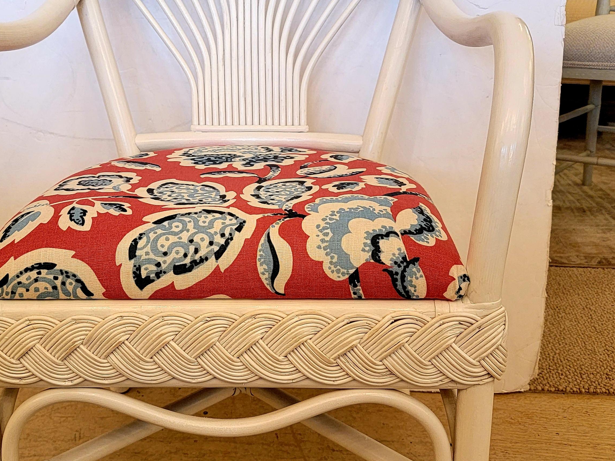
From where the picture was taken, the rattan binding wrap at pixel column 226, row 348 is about 98 centimetres away.
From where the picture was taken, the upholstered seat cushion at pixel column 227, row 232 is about 99 centimetres away.
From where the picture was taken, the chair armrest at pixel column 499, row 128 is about 97 centimetres away.
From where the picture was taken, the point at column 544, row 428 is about 153 centimetres away.
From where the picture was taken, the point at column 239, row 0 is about 144 centimetres away.
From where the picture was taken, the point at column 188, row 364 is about 99 centimetres away.
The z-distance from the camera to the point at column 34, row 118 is 163 centimetres.
